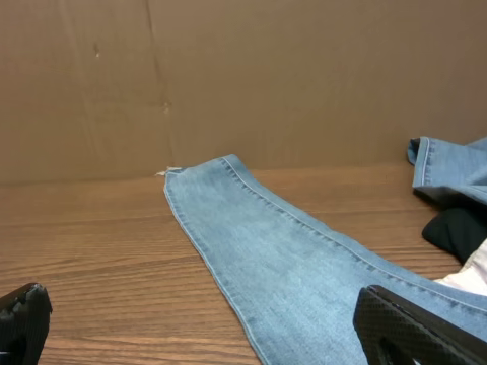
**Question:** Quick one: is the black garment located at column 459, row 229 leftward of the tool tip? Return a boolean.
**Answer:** False

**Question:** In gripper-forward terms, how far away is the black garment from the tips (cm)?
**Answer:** 24.6 centimeters.

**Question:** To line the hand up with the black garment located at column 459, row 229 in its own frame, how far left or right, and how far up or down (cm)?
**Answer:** 29.1 centimeters right, 13.3 centimeters down.

